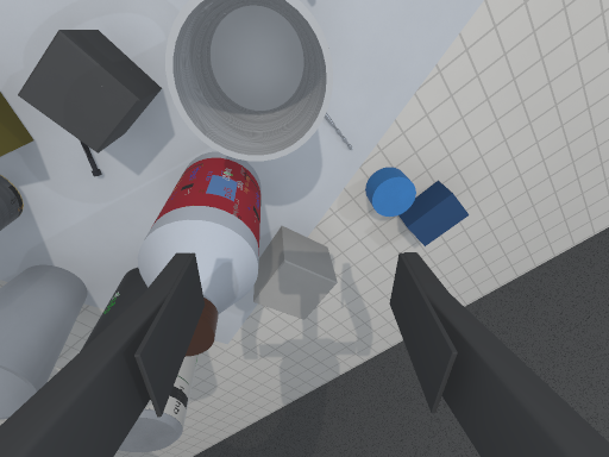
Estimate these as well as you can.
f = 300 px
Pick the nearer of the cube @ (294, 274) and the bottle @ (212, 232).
bottle

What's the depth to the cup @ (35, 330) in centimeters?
24.2

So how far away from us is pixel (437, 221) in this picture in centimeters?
28.0

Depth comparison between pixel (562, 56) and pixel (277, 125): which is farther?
pixel (562, 56)

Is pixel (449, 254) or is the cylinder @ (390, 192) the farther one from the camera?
pixel (449, 254)

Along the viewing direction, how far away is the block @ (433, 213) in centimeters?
27.5

